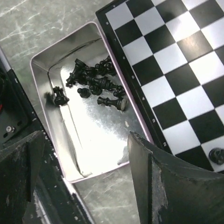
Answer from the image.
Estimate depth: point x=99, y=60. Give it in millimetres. 309
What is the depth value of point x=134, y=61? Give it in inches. 11.0
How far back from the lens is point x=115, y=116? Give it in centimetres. 29.1
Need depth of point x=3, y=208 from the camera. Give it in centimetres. 7.9
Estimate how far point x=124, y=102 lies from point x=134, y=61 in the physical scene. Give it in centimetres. 5.8
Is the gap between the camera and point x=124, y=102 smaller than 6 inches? no
